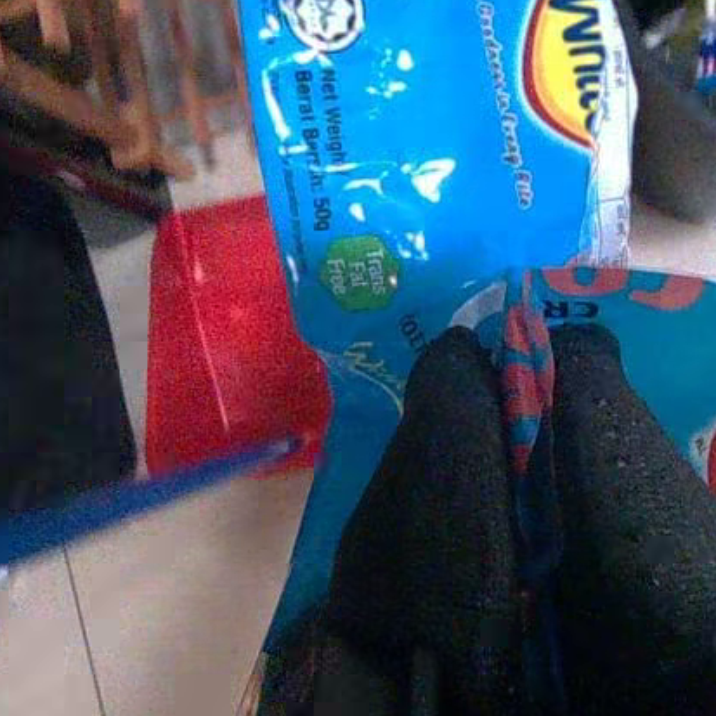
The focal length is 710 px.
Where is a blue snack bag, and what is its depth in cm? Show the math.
Position in the image: (436, 49)
Edge pixels: (257, 130), (627, 73)
Apparent span = √((627 − 257)² + (130 − 73)²) = 374 px
Actual span ≈ 6.2 cm
Distance = focal length × actual span / apparent span = 710 × 6.2 / 374 = 11.8 cm
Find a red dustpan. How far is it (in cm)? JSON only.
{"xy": [234, 378], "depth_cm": 63.2}
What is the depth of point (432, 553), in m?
0.06
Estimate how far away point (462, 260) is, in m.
0.12
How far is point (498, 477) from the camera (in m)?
0.07
